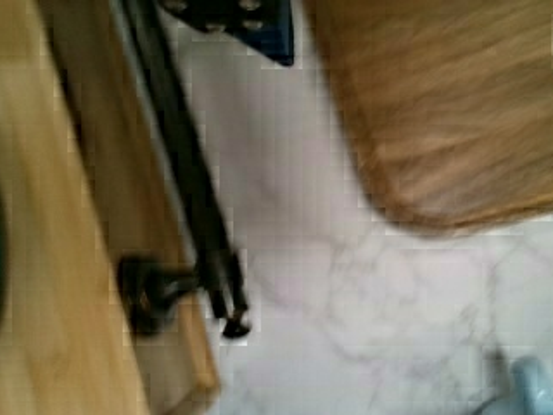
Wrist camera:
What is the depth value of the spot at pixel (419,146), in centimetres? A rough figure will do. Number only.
37
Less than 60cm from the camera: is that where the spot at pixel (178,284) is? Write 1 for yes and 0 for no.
1
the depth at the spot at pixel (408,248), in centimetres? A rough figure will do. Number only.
38
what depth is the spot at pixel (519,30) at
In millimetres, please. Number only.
367
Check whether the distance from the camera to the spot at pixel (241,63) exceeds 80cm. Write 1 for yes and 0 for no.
0
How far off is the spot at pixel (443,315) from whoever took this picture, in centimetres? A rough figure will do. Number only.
37
